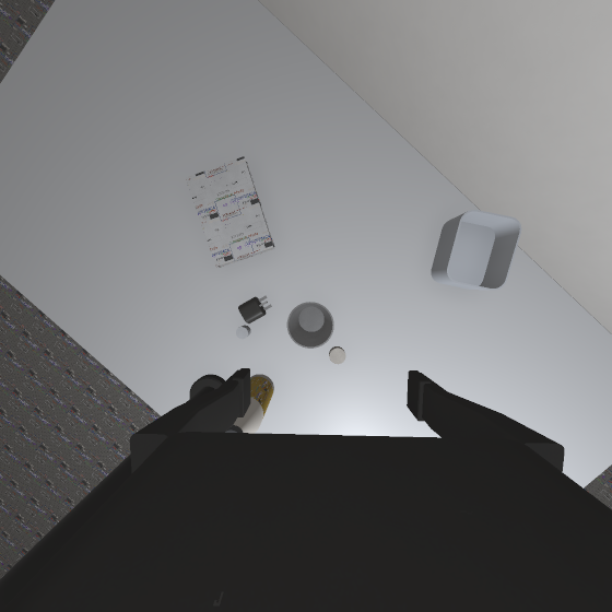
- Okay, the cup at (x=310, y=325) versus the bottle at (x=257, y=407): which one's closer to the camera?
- The bottle sits closer.
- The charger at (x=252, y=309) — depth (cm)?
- Somewhere near 50.9 centimeters.
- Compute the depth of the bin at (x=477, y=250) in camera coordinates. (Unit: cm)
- 50.4 centimeters, roughly.
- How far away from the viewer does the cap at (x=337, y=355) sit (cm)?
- 52.6 centimeters or so.
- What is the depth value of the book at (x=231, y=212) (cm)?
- Looks like 50.3 centimeters.
